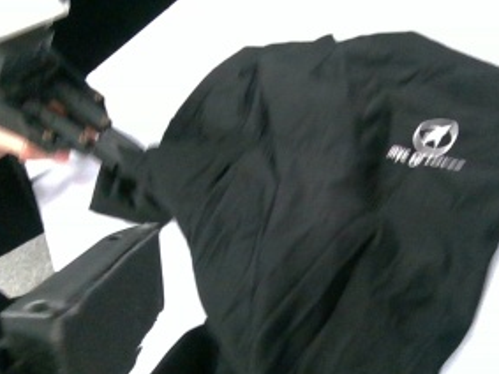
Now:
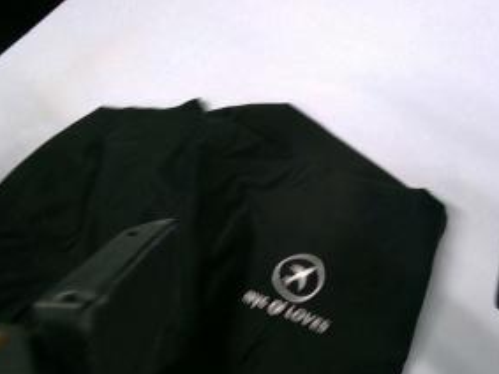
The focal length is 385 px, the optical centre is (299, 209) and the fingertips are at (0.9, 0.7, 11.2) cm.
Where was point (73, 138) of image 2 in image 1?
[228, 70]
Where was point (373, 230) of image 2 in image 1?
[496, 98]
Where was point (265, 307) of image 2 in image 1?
[406, 161]
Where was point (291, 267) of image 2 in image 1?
[429, 126]
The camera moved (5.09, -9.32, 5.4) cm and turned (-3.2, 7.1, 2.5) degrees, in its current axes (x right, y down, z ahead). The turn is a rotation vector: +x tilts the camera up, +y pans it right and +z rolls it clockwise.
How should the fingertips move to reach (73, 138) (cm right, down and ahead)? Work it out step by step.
Match in image 1: (228, 70)
Lens distortion: small
Corrected for the turn = (228, 70) rotated by (3.2, -7.1, -2.5) degrees = (168, 45)
Shift in x = 168 - 73 = 95 px
Pixels from centre = 168 - 299 = -131 px
Depth = (focal length * move right - pixels from centre * move ahead) / shift = (385 * 5.09 - (-131) * 5.4) / 95 = (1959.65 - (-707.4)) / 95 = 2667.05 / 95 = 28.1 cm
Right of the camera ≈ -16.7 cm
Down from the camera ≈ -5.2 cm
From the fingertips = (right, down, depth) - fingertips = (-16.7, -5.2, 28.1) - (0.9, 0.7, 11.2) = (-17.6, -5.9, 16.9) cm
Would the fingertips close on that exact spot? no
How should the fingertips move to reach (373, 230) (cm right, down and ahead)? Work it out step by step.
Match in image 1: (496, 98)
Lens distortion: small
Corrected for the turn = (496, 98) rotated by (3.2, -7.1, -2.5) degrees = (437, 74)
Shift in y = 74 - 230 = -156 px
Pixels from centre = 74 - 209 = -135 px
Depth = (focal length * move down - pixels from centre * move ahead) / shift = (385 * (-9.32) - (-135) * 5.4) / (-156) = (-3588.2 - (-729)) / (-156) = -2859.2 / (-156) = 18.3 cm
Right of the camera = (x - centre x) * depth / focal length = (373 - 299) * 18.3 / 385 = 3.5 cm
Down from the camera = (y - centre y) * depth / focal length = (230 - 209) * 18.3 / 385 = 1.0 cm
From the fingertips = (right, down, depth) - fingertips = (3.5, 1.0, 18.3) - (0.9, 0.7, 11.2) = (2.6, 0.3, 7.1) cm
Would the fingertips close on that exact spot? no
